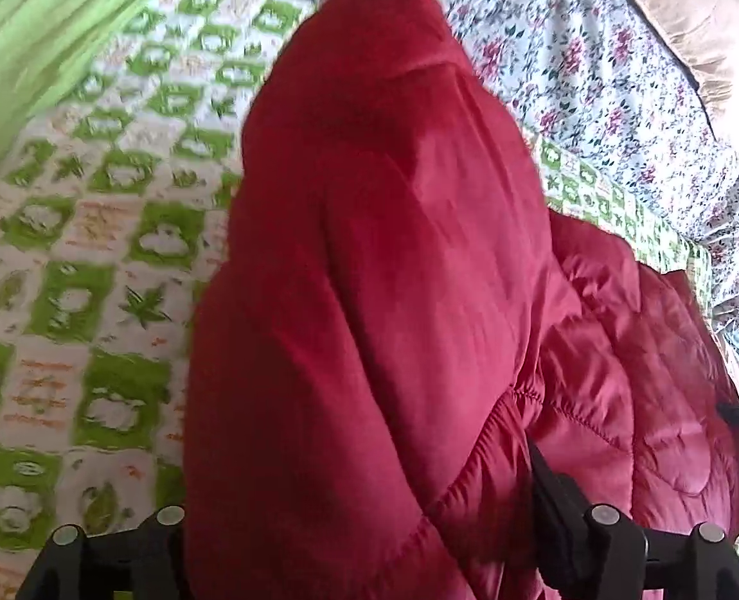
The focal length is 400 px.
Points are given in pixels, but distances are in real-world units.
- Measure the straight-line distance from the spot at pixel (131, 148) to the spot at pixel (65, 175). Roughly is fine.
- approx. 5 centimetres
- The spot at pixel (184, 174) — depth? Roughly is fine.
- approx. 22 centimetres
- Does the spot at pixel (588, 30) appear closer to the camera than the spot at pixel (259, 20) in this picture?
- no
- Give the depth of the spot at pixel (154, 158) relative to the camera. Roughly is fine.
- approx. 22 centimetres
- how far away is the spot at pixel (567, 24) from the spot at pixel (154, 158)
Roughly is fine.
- approx. 47 centimetres
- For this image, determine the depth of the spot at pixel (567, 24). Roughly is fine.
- approx. 35 centimetres
